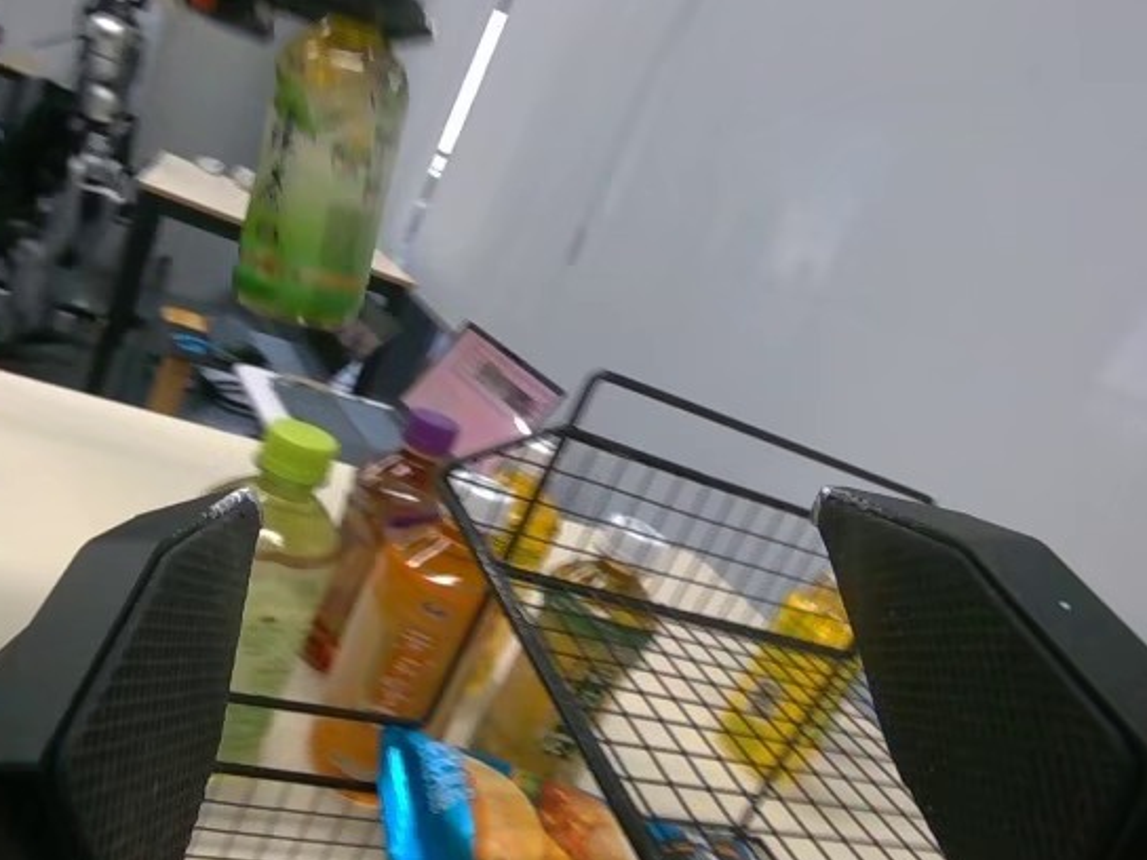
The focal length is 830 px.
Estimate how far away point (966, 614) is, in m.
0.074
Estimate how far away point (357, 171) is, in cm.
34.7
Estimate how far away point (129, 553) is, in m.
0.074
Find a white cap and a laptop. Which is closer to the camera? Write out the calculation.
White cap: at (629, 540), depth ~ 39.3 cm
Laptop: at (479, 382), depth ~ 137.9 cm
Compare the depths: 39.3 < 137.9
Closer to the camera: white cap
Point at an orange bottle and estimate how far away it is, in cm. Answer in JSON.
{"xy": [418, 608], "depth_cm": 35.9}
